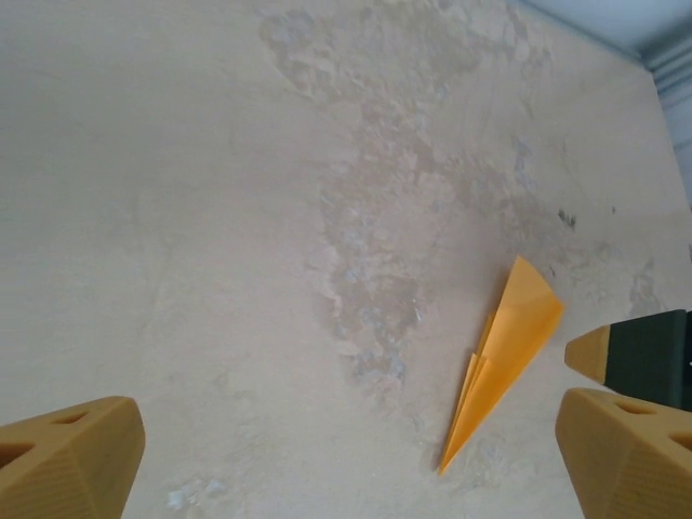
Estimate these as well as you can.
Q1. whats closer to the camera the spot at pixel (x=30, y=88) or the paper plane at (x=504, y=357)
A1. spot at pixel (x=30, y=88)

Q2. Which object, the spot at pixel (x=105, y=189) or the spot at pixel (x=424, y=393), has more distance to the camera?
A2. spot at pixel (x=424, y=393)

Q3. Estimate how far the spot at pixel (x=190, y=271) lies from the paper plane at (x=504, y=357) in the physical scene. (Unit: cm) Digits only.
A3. 26

